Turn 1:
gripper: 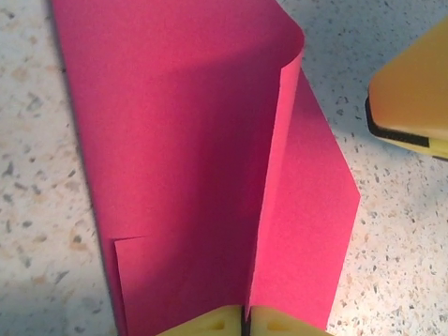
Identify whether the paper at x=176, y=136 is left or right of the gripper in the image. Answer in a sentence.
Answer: The lateral correction needed for the paper at x=176, y=136 is to the left.
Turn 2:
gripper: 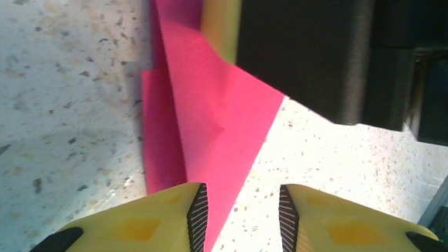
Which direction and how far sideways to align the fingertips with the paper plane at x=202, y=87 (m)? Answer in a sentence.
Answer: With respect to the gripper tips, the lateral displacement of the paper plane at x=202, y=87 is 0.018m left.
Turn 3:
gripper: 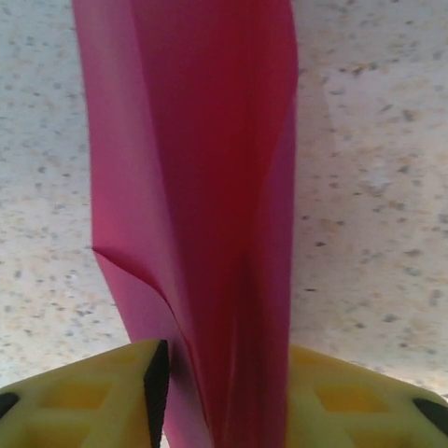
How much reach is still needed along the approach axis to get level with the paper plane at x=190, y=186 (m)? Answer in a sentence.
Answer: Along the tool axis, the paper plane at x=190, y=186 sits beyond the tool tip by 0.039m.
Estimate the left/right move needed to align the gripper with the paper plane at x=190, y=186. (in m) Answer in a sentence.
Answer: Compared with the fingertips, the paper plane at x=190, y=186 sits off to the side by 0.008m left.
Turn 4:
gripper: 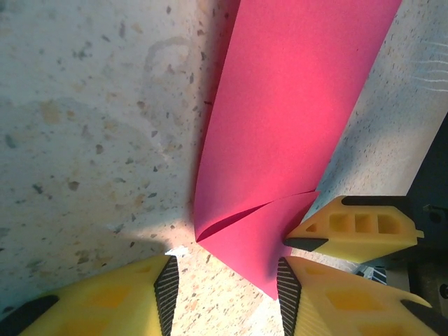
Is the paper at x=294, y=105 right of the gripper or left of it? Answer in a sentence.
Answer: Aligning the TCP with the paper at x=294, y=105 requires a shift to the right.
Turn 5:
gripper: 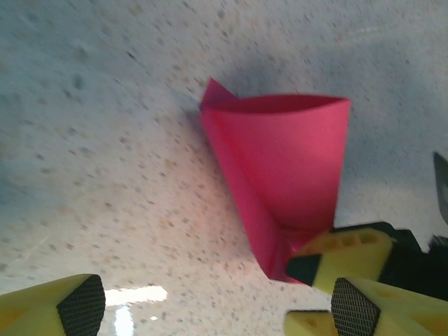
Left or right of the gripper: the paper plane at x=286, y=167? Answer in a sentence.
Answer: With the gripper as reference, the paper plane at x=286, y=167 sits to the right.
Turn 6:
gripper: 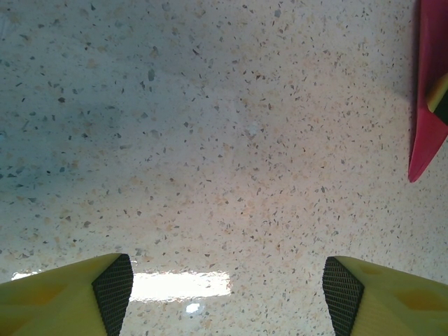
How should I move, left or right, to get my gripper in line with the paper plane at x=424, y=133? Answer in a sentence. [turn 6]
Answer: Relative to the end effector, the paper plane at x=424, y=133 falls on the right.
